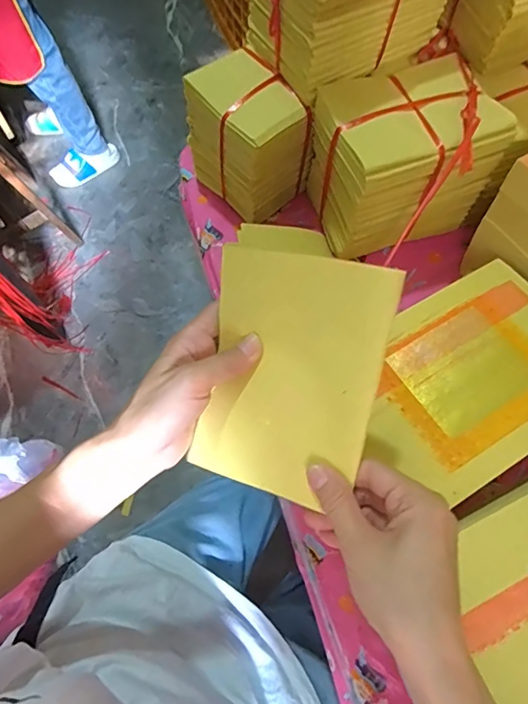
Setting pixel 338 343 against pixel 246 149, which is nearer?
pixel 338 343

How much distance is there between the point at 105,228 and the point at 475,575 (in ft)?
4.915

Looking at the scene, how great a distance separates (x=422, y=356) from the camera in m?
0.436

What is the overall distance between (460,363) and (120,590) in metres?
0.443

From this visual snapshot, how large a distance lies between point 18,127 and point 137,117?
42.1 centimetres

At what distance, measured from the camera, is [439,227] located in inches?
22.57

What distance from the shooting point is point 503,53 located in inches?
19.42

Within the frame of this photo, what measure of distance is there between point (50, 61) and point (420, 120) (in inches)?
49.00

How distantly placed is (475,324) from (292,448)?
9.58 inches

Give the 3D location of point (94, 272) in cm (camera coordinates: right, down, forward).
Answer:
(-53.2, -25.1, 146.6)

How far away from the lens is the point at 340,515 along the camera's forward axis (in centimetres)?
28.1

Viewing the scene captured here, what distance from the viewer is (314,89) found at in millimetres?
475

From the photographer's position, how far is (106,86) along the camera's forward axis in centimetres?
177.6

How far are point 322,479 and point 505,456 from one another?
19.1 centimetres

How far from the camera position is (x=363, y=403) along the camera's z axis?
291 millimetres

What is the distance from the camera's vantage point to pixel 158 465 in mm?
315

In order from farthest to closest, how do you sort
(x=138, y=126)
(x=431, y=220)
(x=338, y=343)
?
(x=138, y=126) > (x=431, y=220) > (x=338, y=343)

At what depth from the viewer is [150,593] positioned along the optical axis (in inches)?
21.18

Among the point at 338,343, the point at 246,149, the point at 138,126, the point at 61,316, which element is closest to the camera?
the point at 338,343

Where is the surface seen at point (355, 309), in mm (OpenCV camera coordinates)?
(56, -26, 286)

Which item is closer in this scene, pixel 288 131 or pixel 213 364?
pixel 213 364

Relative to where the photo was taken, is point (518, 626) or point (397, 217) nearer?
point (518, 626)

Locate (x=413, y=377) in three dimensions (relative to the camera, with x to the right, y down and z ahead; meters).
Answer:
(0.136, 0.023, 0.428)
